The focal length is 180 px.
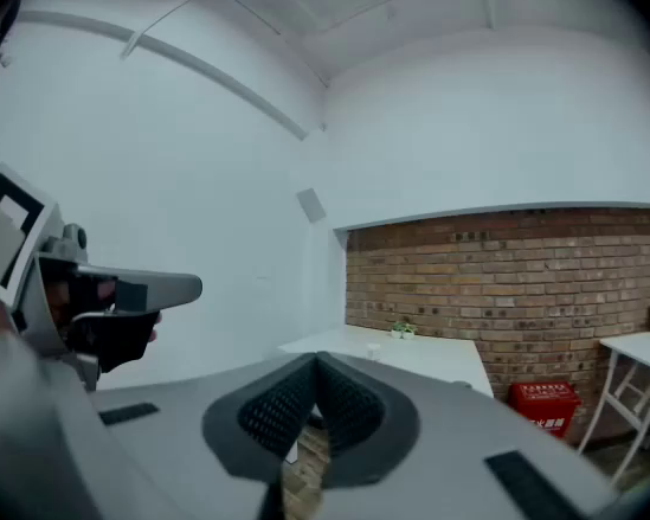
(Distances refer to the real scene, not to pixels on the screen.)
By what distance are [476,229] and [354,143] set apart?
96.8cm

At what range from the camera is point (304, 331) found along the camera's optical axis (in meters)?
1.109

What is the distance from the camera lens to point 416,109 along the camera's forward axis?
898 millimetres

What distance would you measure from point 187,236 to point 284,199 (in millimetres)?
612

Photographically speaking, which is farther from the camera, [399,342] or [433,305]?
[433,305]

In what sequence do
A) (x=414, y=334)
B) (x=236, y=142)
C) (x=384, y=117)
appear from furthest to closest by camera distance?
(x=384, y=117) > (x=414, y=334) > (x=236, y=142)

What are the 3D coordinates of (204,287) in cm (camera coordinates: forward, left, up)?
(66.9, 52.0, -11.6)

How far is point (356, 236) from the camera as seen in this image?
1.259m

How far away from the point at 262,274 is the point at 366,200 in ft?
2.479

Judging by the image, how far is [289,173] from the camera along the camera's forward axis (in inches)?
43.88

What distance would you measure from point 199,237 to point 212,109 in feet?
2.395

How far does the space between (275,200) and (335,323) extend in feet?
2.869

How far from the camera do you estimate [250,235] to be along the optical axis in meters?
0.871

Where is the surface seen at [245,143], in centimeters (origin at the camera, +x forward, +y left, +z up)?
(86.6, 44.7, 67.1)

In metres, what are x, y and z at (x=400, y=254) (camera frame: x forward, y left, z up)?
(1.061, -0.469, 0.038)

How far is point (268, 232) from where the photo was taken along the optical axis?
3.141 feet

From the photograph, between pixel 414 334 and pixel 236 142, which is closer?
pixel 236 142

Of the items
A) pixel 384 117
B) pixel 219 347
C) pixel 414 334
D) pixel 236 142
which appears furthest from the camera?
pixel 384 117

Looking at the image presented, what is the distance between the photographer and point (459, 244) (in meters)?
0.864

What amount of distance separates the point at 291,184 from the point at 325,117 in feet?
2.776

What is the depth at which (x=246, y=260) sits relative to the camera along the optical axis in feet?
2.767

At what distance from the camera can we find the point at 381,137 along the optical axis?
1.035m
